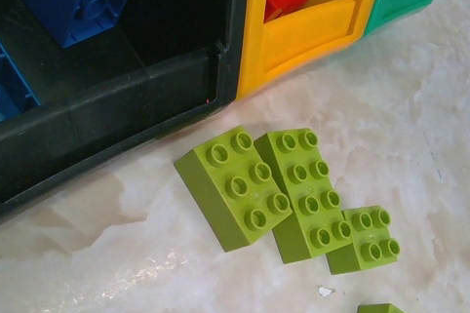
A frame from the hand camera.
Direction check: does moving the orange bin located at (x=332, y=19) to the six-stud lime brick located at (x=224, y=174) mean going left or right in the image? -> left
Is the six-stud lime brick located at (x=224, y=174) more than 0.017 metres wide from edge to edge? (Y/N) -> Y
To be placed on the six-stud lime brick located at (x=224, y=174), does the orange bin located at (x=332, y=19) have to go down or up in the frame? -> down
